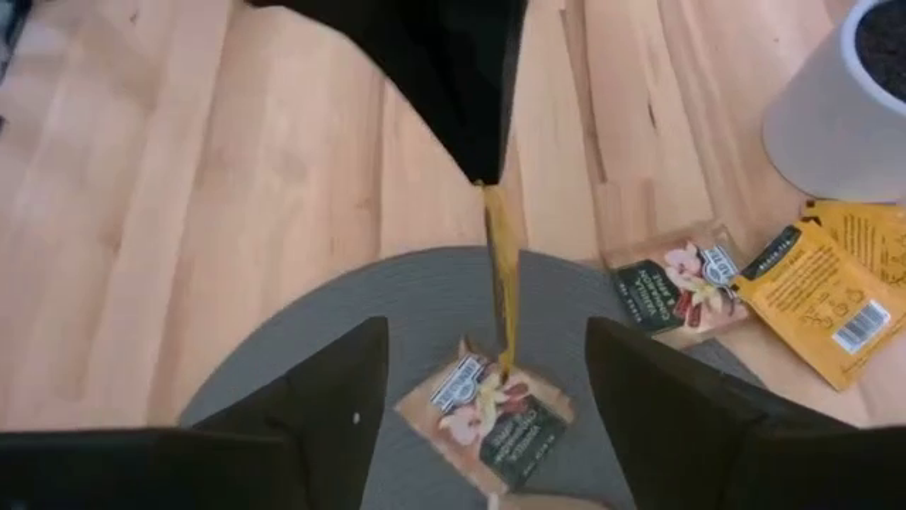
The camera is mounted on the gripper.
fingers closest to the plant pot located at (835, 119) or the tan packet located at (491, 424) - the tan packet
